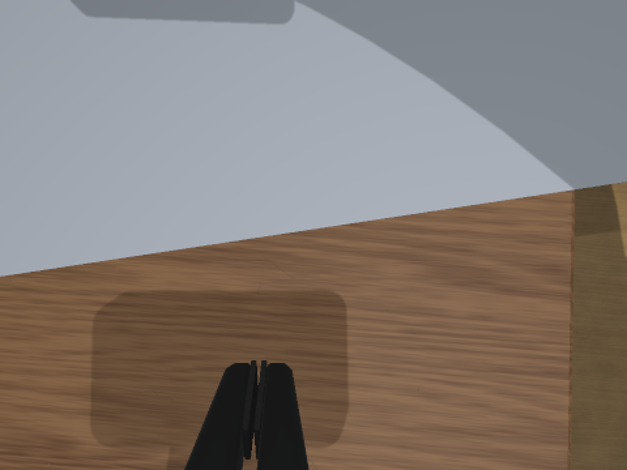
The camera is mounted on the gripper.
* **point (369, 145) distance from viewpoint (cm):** 27.5
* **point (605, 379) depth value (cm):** 86.6
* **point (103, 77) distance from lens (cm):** 29.1
